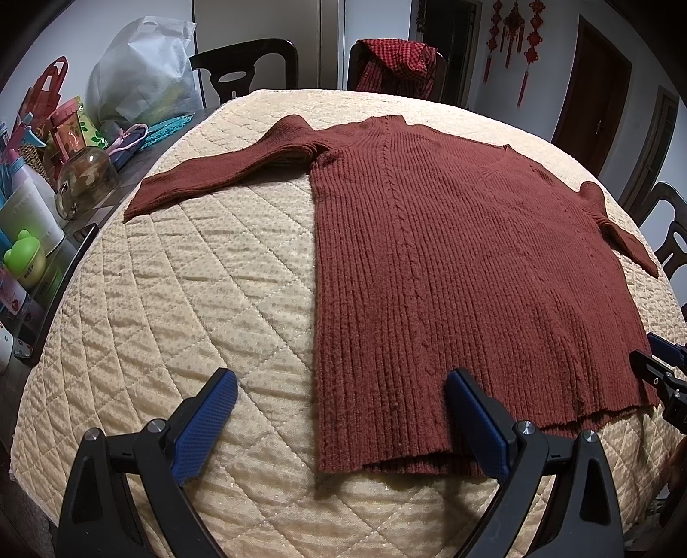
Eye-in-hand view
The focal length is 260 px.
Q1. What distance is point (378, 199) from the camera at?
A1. 187 mm.

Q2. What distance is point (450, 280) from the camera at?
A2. 142 mm.

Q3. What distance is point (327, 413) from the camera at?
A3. 98 mm.

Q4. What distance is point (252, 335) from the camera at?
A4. 126 mm.

